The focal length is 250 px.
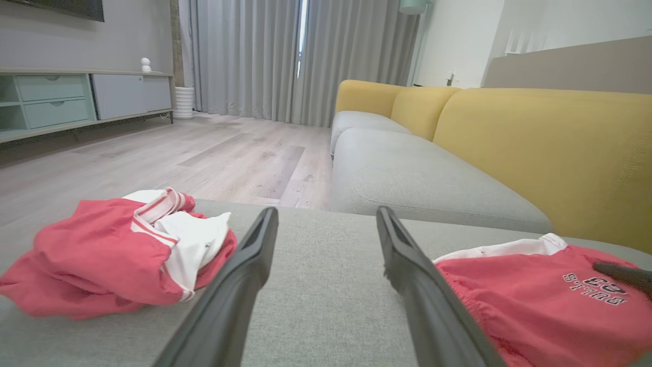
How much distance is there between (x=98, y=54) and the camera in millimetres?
2016

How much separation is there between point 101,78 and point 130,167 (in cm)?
82.4

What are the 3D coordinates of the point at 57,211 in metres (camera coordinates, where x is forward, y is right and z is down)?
(0.958, -1.094, 0.068)

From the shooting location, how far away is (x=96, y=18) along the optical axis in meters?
1.837

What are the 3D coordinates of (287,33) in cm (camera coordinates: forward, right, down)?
(324.2, -51.7, -213.2)

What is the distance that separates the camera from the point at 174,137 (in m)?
2.168

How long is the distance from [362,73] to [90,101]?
2.950 m

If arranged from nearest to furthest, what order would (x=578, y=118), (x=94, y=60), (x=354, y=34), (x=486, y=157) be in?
(x=578, y=118)
(x=486, y=157)
(x=94, y=60)
(x=354, y=34)

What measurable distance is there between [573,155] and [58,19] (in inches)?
118.85

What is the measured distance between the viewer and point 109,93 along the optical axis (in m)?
1.785

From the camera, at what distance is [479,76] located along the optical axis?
1.691m

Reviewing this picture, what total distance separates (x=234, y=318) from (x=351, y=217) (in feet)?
1.232

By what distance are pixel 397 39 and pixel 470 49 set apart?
1.713 metres

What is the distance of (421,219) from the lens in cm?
60.9

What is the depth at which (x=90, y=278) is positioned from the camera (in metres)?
0.178

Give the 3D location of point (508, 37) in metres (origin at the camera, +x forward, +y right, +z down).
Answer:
(1.544, 1.176, -1.015)

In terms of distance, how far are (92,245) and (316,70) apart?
364.2 centimetres

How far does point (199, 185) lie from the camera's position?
1.338 metres

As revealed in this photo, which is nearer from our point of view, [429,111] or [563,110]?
[563,110]

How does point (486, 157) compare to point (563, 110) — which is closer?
point (563, 110)

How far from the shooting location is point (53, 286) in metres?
0.182

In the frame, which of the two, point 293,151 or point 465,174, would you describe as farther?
point 293,151

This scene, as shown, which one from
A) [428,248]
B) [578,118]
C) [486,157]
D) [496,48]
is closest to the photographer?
[428,248]
